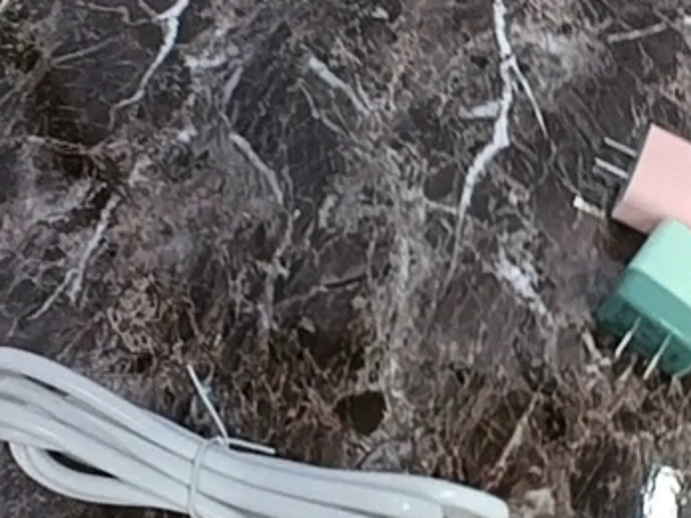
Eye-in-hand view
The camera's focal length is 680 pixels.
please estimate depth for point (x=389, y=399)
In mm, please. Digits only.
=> 232
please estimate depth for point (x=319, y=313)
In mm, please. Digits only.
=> 247
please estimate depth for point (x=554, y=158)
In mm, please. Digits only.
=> 280
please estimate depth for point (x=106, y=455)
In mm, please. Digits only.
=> 192
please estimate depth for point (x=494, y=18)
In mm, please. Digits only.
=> 320
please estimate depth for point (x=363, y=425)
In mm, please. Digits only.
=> 228
